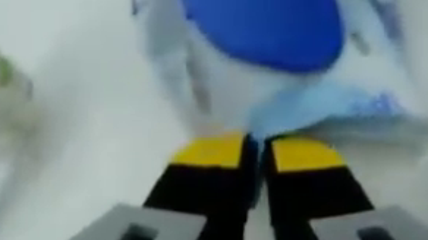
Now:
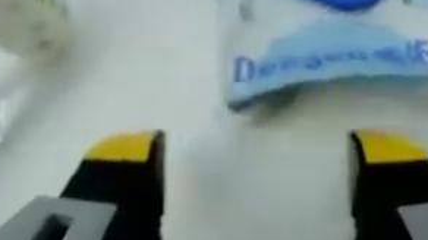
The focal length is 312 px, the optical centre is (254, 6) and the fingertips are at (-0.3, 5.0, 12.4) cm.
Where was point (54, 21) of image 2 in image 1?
[20, 105]
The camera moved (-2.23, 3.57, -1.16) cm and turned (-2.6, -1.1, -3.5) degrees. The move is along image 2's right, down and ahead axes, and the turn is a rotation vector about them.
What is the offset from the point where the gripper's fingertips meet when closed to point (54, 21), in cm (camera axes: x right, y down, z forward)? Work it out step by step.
In image 1: (20, 105)
Lens distortion: too large to triangulate
Estimated depth: about 16.1 cm
Right of the camera: about -12.1 cm
Down from the camera: about 0.9 cm
Offset = (right, down, depth) - fingertips = (-12.1, 0.9, 16.1) - (-0.3, 5.0, 12.4) = (-11.8, -4.1, 3.7) cm
If I closed now, would that point be between the fingertips? no
